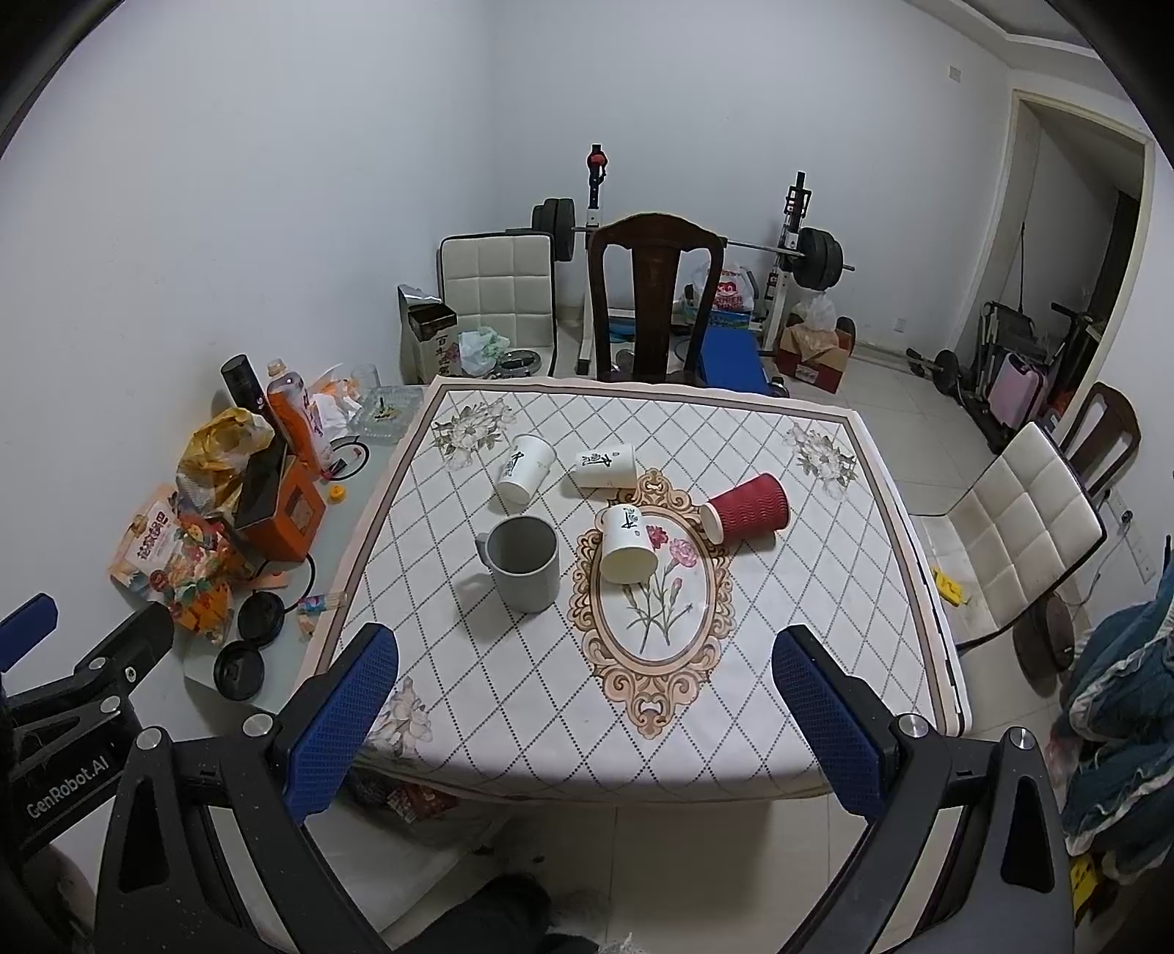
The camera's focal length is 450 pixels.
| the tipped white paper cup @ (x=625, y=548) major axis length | 106 mm |
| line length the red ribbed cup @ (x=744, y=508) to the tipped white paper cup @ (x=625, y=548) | 183 mm |
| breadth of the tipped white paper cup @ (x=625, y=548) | 62 mm |
